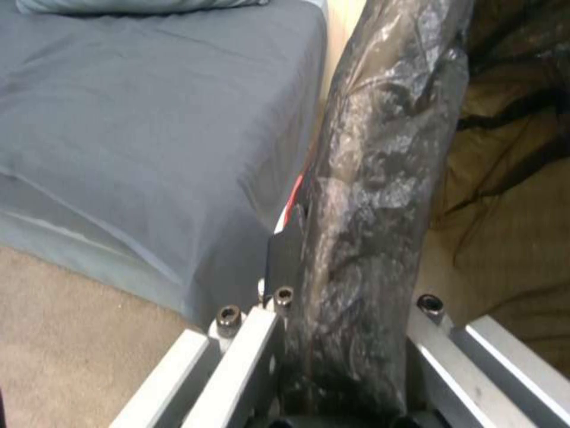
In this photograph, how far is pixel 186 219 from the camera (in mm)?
347

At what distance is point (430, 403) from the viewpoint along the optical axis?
7.5 centimetres

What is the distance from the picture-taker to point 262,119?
450mm

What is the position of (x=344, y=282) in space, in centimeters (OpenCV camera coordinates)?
(1.5, 1.2, 7.4)

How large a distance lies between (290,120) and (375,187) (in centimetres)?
46.9

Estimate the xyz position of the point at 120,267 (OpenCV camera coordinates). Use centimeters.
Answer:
(-32.7, 7.1, 57.4)

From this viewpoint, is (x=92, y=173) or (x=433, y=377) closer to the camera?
(x=433, y=377)

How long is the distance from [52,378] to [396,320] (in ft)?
2.230

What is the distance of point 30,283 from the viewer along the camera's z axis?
64.8 centimetres

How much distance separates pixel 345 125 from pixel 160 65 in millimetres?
568

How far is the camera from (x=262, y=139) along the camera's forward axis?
431mm

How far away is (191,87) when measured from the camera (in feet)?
1.633

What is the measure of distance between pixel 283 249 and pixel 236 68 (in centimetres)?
48.2

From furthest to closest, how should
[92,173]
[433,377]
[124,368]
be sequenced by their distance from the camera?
[124,368]
[92,173]
[433,377]

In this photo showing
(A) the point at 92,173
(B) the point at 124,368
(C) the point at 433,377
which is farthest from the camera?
(B) the point at 124,368

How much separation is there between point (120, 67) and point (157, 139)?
8.84 inches

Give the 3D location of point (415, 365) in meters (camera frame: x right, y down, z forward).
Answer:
(0.035, 0.030, 0.078)

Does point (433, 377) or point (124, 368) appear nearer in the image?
point (433, 377)

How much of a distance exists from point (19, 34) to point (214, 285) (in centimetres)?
64.7

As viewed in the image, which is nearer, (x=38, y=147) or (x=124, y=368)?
(x=38, y=147)

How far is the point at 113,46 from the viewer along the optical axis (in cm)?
59.5

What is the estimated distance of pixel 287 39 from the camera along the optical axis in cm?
63.4

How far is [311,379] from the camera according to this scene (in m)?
0.078
